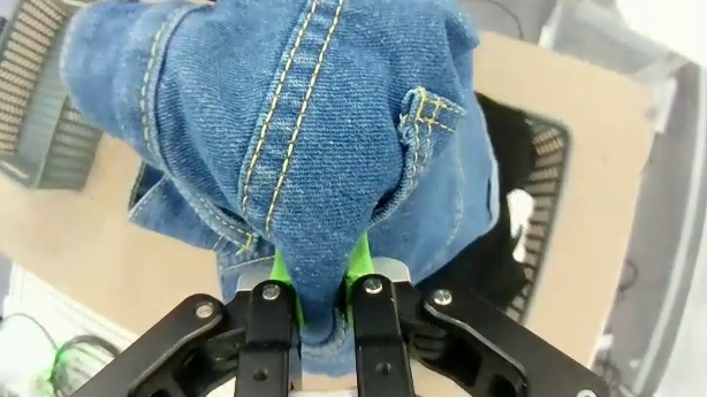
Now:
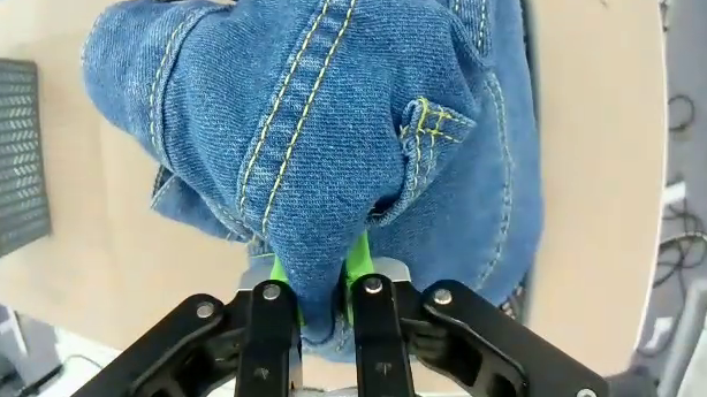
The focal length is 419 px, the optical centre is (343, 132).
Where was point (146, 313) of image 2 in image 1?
[156, 294]
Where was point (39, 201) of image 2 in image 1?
[87, 157]
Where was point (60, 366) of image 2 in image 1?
out of view
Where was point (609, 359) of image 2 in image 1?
out of view
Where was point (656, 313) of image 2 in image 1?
out of view
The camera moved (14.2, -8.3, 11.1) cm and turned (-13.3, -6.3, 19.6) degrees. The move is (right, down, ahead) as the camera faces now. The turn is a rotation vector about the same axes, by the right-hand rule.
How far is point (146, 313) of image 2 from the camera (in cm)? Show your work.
Match in image 1: (156, 294)
Lens distortion: too large to triangulate
Depth by eye ≈ 52.2 cm
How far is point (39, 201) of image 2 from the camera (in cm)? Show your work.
Match in image 1: (87, 157)
Lens distortion: too large to triangulate
Depth by eye ≈ 52.5 cm
